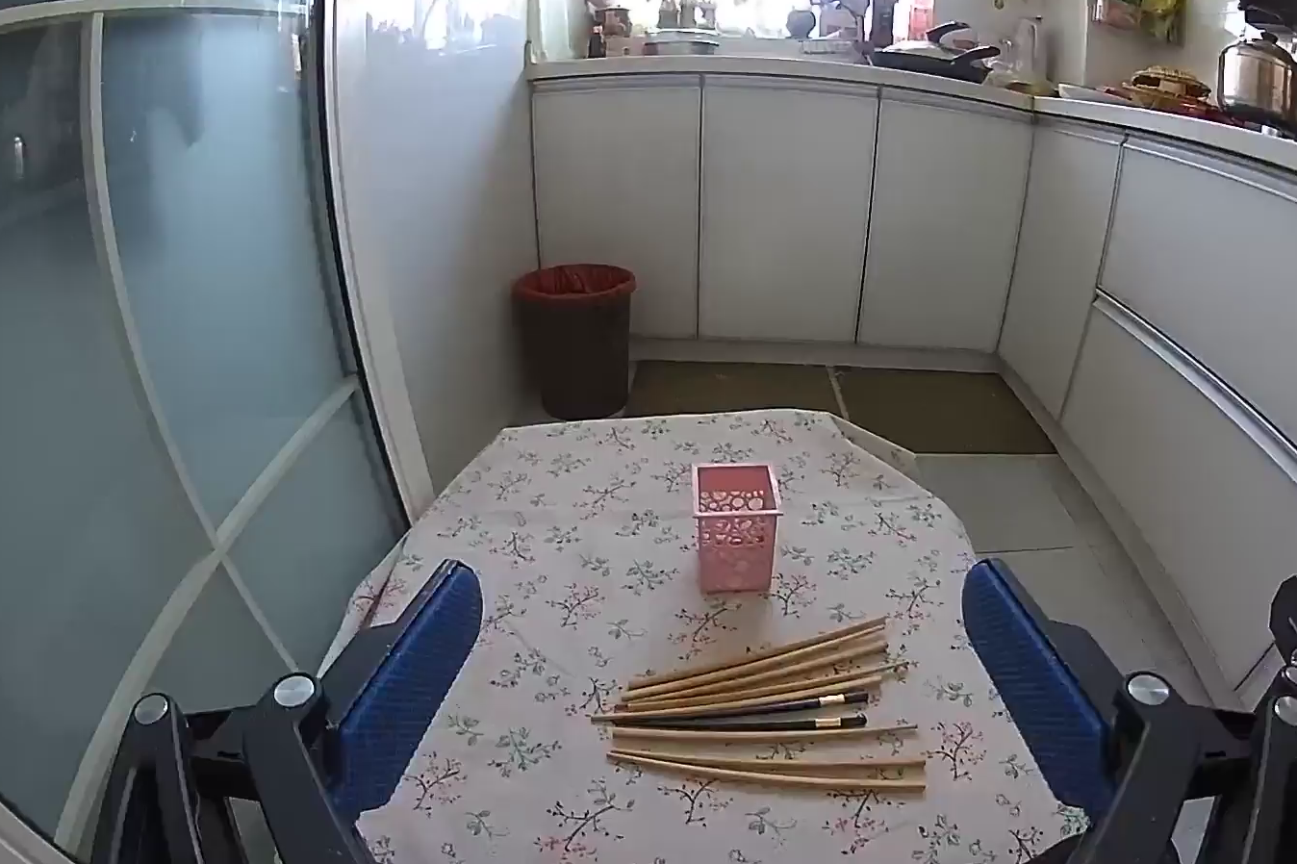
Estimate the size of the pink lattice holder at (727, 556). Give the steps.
True size: about 12.1 cm
Opposite edges: (735, 464), (743, 591)
Size in pixels = sqrt((743 - 735)^2 + (591 - 464)^2) = 127 px
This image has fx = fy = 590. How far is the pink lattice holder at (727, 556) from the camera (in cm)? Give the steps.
Depth = focal length * true size / size in pixels = 590 * 12.1 / 127 = 56.2 cm
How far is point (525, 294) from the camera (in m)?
1.158
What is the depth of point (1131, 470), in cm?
88.4
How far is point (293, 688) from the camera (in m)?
0.064
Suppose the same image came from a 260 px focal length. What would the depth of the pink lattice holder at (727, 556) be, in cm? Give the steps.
Depth = focal length * true size / size in pixels = 260 * 12.1 / 127 = 24.8 cm
